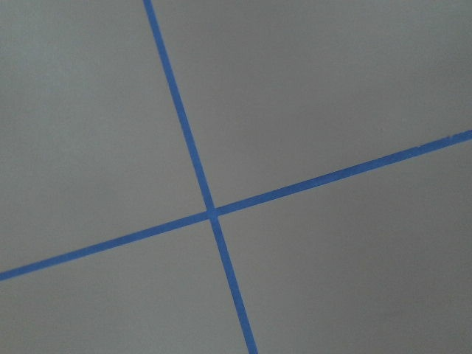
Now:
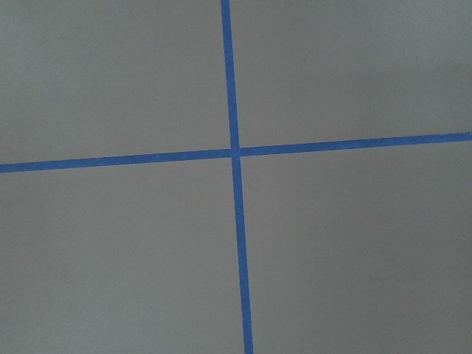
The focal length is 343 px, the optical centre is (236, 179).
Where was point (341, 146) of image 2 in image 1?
[316, 183]
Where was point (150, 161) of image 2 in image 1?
[134, 240]
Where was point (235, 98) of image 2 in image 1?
[201, 161]
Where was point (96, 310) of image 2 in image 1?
out of view
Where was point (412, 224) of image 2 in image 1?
[412, 247]
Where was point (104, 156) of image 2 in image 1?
[92, 245]
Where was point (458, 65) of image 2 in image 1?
[417, 71]
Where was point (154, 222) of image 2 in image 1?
[150, 300]
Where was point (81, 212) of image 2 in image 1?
[82, 303]
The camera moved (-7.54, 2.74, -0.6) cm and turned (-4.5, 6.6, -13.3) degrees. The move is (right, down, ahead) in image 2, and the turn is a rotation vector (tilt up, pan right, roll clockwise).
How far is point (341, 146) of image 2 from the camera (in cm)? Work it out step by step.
In image 1: (316, 183)
Lens distortion: small
Corrected for the turn = (316, 183) rotated by (4.5, -6.6, 13.3) degrees = (276, 170)
Disparity in x = 276 − 341 = -65 px
Pixels from centre = 276 − 236 = 40 px
Depth = (focal length × move right − pixels from centre × move ahead) ÷ disparity = (343 × (-7.54) − 40 × (-0.6)) ÷ (-65) = (-2586.22 − (-24)) ÷ (-65) = -2562.22 ÷ (-65) = 39.4 cm
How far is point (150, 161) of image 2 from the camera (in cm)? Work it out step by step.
In image 1: (134, 240)
Lens distortion: small
Corrected for the turn = (134, 240) rotated by (4.5, -6.6, 13.3) degrees = (82, 184)
Disparity in x = 82 − 150 = -68 px
Pixels from centre = 82 − 236 = -154 px
Depth = (focal length × move right − pixels from centre × move ahead) ÷ disparity = (343 × (-7.54) − (-154) × (-0.6)) ÷ (-68) = (-2586.22 − 92.4) ÷ (-68) = -2678.62 ÷ (-68) = 39.4 cm
